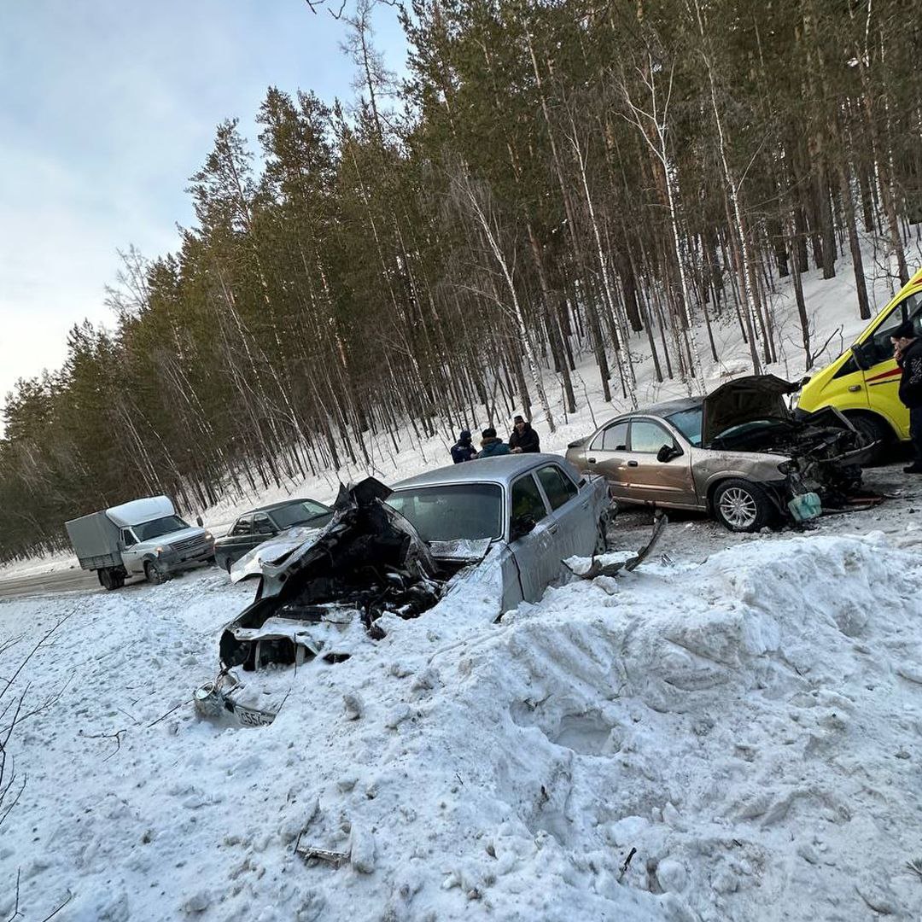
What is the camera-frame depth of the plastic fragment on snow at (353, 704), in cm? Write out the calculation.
Opposite edges: (354, 691), (354, 720)
Physical span across the view ≈ 16.7 cm
Span in the image = 720 − 691 = 29 px
Focal length ≈ 520 px
Depth = focal length × physical span ÷ span in the image = 520 × 16.7 ÷ 29 = 299.4 cm
